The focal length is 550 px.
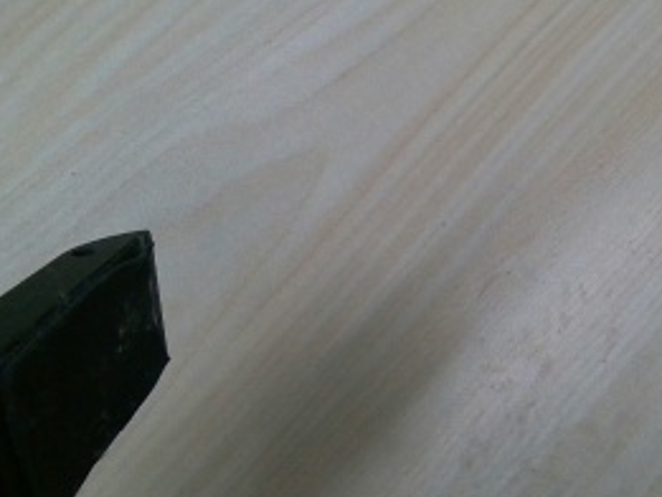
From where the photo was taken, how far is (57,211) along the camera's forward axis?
0.491 feet

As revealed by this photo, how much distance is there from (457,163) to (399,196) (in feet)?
0.066

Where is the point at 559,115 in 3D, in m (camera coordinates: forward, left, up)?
(0.161, -0.069, 0.041)

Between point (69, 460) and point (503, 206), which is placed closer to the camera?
point (69, 460)

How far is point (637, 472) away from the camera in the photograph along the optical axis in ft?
0.479

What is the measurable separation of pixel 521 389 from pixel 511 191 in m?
0.057

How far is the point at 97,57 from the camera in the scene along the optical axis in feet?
0.513

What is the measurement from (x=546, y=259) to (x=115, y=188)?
0.120m

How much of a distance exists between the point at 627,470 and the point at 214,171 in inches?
5.59

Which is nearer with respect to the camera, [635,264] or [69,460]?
[69,460]

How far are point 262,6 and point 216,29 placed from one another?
0.048 ft

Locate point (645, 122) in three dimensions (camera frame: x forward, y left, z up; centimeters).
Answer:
(16.2, -9.8, 3.9)

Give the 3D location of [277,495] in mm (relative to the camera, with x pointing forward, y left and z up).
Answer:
(141, 13, -63)

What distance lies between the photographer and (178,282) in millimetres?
148

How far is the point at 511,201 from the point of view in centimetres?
15.6

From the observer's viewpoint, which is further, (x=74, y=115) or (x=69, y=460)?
(x=74, y=115)

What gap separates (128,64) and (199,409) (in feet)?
0.309

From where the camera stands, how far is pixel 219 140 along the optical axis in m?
0.155

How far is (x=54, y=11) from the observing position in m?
0.158

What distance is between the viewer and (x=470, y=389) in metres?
0.147

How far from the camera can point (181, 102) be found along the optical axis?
15.6 cm
